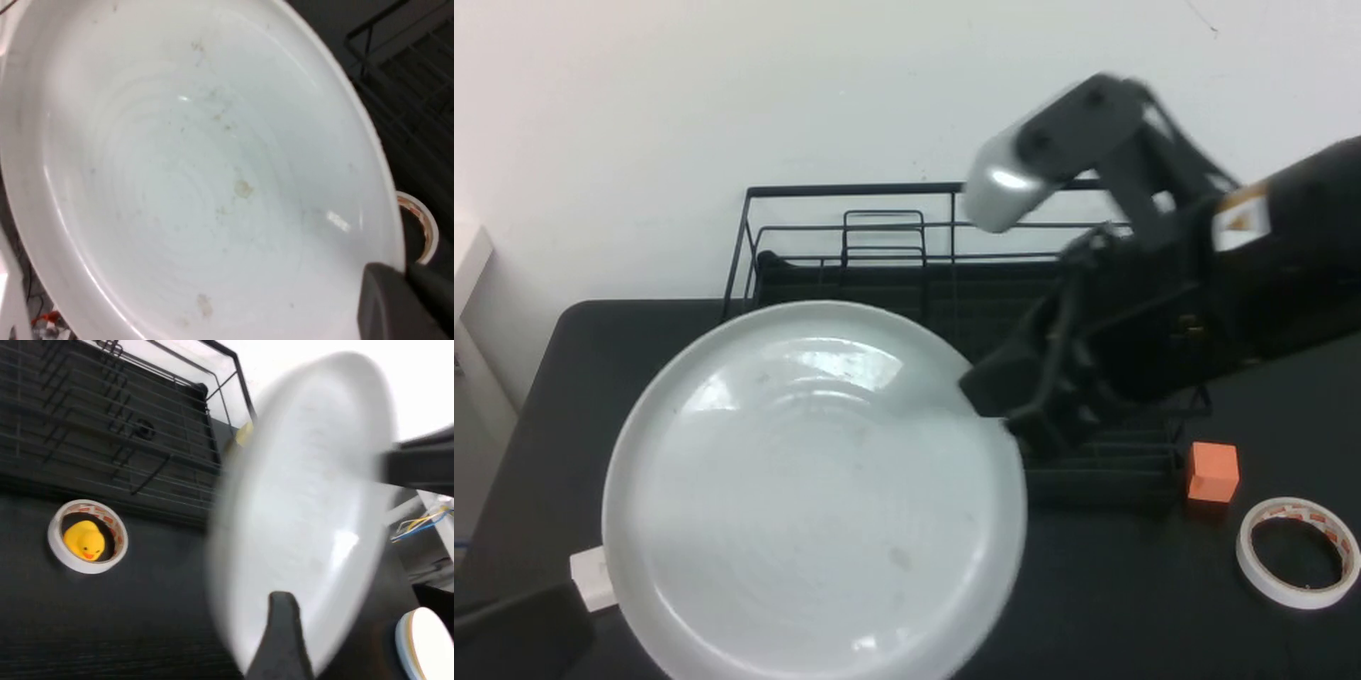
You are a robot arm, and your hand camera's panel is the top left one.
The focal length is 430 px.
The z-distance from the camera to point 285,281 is 160mm.
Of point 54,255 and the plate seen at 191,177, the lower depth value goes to the plate seen at 191,177.
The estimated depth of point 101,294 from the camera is 227mm.
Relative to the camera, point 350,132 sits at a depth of 121mm.
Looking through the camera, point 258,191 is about 157mm away.
